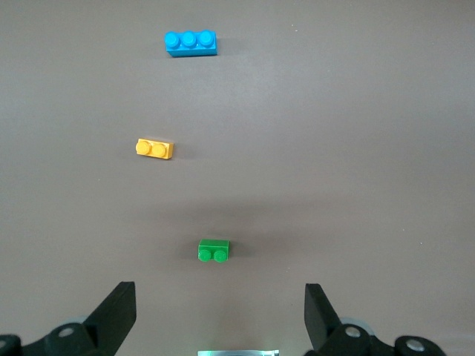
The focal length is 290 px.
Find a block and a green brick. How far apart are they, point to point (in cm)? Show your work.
Block: pixel (188, 44), depth: about 52.9 cm
Green brick: pixel (215, 250), depth: about 59.8 cm
Difference across the image: about 40.0 cm
Depth difference = 59.8 - 52.9 = 6.9 cm
Distance = sqrt(difference across the image^2 + depth difference^2) = sqrt(40.0^2 + 6.9^2) = 40.6 cm
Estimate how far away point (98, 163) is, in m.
0.613
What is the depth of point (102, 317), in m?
0.115
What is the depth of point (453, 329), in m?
0.676
